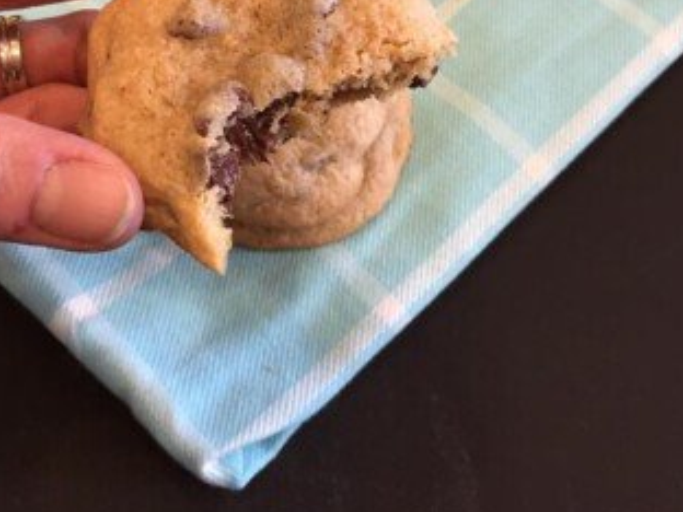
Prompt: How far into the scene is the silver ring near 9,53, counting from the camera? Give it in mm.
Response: 300 mm

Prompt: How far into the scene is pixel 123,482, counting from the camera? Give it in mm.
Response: 269 mm

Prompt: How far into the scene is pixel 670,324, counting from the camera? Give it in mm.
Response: 285 mm

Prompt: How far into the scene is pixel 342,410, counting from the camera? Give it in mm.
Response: 276 mm

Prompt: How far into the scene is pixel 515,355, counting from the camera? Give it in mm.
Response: 281 mm

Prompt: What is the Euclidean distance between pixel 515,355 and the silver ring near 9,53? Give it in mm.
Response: 119 mm

